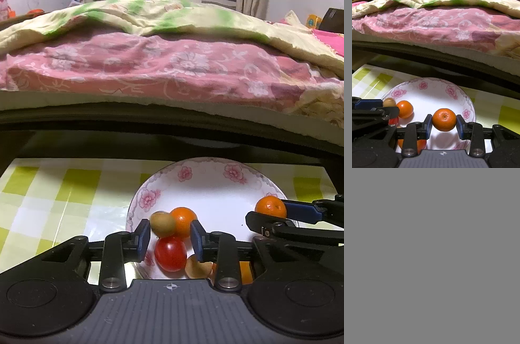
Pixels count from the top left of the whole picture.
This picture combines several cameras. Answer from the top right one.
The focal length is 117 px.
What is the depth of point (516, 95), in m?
0.200
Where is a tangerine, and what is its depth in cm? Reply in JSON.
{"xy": [444, 119], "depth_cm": 13.2}
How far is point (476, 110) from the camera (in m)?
0.220
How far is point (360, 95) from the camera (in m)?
0.263
